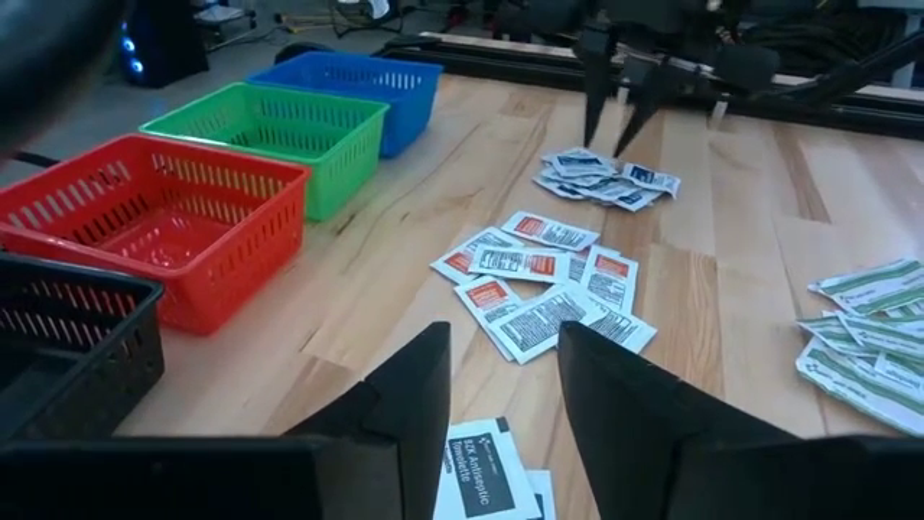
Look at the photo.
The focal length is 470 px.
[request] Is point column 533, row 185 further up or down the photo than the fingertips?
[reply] Up
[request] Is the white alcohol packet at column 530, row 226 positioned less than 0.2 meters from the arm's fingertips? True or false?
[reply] False
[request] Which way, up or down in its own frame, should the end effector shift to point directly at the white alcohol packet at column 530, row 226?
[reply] Down
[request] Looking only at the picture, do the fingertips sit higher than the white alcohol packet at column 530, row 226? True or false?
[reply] False
